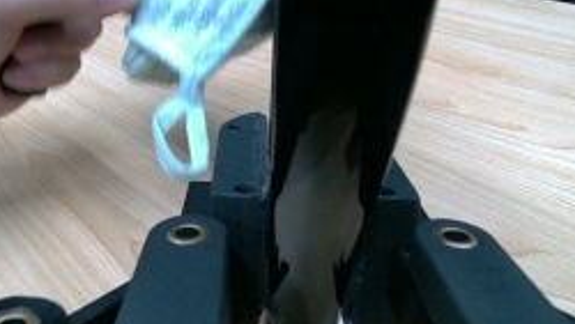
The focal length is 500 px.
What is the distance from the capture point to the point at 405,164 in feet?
0.982

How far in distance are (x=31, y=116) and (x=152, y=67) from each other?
18.7 centimetres

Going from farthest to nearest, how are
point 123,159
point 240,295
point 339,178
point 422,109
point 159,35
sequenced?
1. point 422,109
2. point 123,159
3. point 159,35
4. point 240,295
5. point 339,178

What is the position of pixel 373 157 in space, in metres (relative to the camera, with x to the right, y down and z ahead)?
(0.010, -0.001, 0.060)

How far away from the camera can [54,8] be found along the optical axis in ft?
0.715

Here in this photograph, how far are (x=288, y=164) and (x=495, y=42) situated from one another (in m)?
0.416

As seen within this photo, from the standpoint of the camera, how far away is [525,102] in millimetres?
347

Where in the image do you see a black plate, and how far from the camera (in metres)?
(357, 40), 0.051 metres

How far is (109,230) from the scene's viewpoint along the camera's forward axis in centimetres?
26.5

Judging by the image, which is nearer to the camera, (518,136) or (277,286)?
(277,286)

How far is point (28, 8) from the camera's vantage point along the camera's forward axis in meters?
0.213

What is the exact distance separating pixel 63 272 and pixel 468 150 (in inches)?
9.32

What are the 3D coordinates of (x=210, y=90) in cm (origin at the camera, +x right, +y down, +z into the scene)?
(-6.0, -5.6, 38.5)

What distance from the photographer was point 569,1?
1662mm

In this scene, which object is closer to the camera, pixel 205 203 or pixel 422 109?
pixel 205 203

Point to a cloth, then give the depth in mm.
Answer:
[210,5], 217 mm

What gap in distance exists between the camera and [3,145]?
13.16 inches

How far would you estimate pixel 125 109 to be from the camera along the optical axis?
1.204 feet

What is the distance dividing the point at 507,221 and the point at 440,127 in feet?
0.289
